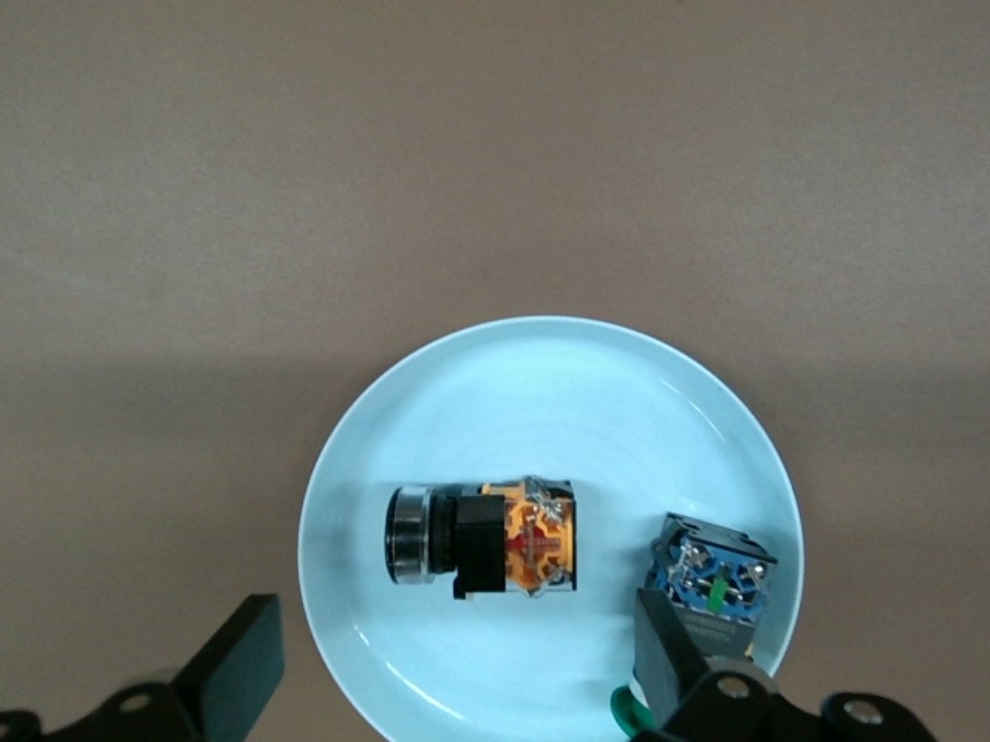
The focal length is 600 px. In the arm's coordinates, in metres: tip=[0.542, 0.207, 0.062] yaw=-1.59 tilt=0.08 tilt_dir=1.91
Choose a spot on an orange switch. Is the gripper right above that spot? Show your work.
Orange switch: pixel (481, 538)
Spot straight below the gripper: (478, 545)
Offset right in the picture ≈ 0.001 m
Offset up in the picture ≈ 0.003 m
Picture right, in the arm's axes = (cos(yaw), sin(yaw)) = (cos(-1.59), sin(-1.59)) = (-0.019, -1.000)
Picture up, in the arm's axes = (-sin(yaw), cos(yaw)) = (1.000, -0.019)
Move = offset right × picture right + offset up × picture up = 0.001 × (-0.019, -1.000) + 0.003 × (1.000, -0.019) = (0.003, -0.001) m
Target = tip + move = (0.542, 0.207) + (0.003, -0.001) = (0.545, 0.206) m
Length of the move = √(0.003² + (-0.001)²) = 0.003 m
Lined up (within 0.02 m)? 0.003 < 0.02, so yes
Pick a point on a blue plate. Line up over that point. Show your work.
Blue plate: pixel (463, 387)
Spot straight below the gripper: (478, 545)
Offset right in the picture ≈ -0.009 m
Offset up in the picture ≈ 0.051 m
Picture right, in the arm's axes = (cos(yaw), sin(yaw)) = (cos(-1.59), sin(-1.59)) = (-0.019, -1.000)
Picture up, in the arm's axes = (-sin(yaw), cos(yaw)) = (1.000, -0.019)
Move = offset right × picture right + offset up × picture up = -0.009 × (-0.019, -1.000) + 0.051 × (1.000, -0.019) = (0.051, 0.008) m
Target = tip + move = (0.542, 0.207) + (0.051, 0.008) = (0.593, 0.215) m
Length of the move = √(0.051² + 0.008²) = 0.052 m
Lined up already (within 0.02 m)? 0.052 ≥ 0.02, so no
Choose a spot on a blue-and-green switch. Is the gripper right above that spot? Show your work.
Blue-and-green switch: pixel (710, 569)
Spot straight below the gripper: (478, 545)
Offset right in the picture ≈ 0.079 m
Offset up in the picture ≈ -0.010 m
Picture right, in the arm's axes = (cos(yaw), sin(yaw)) = (cos(-1.59), sin(-1.59)) = (-0.019, -1.000)
Picture up, in the arm's axes = (-sin(yaw), cos(yaw)) = (1.000, -0.019)
Move = offset right × picture right + offset up × picture up = 0.079 × (-0.019, -1.000) + (-0.010) × (1.000, -0.019) = (-0.012, -0.079) m
Target = tip + move = (0.542, 0.207) + (-0.012, -0.079) = (0.530, 0.128) m
Length of the move = √((-0.012)² + (-0.079)²) = 0.080 m
Lined up (within 0.02 m)? 0.080 ≥ 0.02, so no
